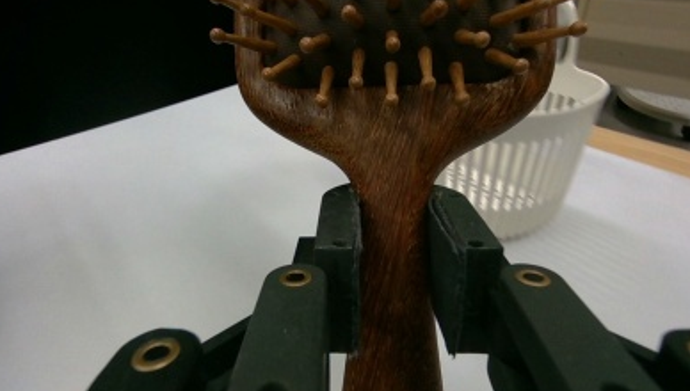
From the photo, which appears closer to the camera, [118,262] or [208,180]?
[118,262]

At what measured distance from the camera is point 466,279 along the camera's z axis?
7.2 cm

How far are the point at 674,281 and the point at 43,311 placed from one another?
1.320 ft

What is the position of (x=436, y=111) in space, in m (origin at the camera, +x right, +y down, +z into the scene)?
(0.021, -0.019, 0.087)

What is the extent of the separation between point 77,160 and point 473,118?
0.46 metres

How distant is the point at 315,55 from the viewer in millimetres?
86

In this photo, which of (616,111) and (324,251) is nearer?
(324,251)

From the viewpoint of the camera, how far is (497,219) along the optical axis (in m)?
0.26

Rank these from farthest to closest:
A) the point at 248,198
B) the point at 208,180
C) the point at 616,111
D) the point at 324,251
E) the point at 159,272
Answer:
the point at 616,111
the point at 208,180
the point at 248,198
the point at 159,272
the point at 324,251

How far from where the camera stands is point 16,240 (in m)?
0.31

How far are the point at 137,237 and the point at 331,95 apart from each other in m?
0.28

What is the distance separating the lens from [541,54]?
8.7 cm

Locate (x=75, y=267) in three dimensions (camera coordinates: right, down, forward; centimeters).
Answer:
(-19.5, 5.2, 28.3)

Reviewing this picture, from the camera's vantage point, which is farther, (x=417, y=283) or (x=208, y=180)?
(x=208, y=180)

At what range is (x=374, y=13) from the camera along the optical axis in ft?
0.28

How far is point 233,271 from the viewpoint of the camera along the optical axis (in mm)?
271

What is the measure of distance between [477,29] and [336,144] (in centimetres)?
4.0

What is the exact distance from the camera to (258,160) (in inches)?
15.40

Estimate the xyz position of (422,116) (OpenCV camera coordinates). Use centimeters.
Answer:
(1.8, -1.8, 8.7)

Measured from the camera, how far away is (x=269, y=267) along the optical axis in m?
0.27

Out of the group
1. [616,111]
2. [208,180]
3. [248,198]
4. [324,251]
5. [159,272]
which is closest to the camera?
[324,251]

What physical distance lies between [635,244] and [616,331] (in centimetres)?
8.5

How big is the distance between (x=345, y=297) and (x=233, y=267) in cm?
21.9
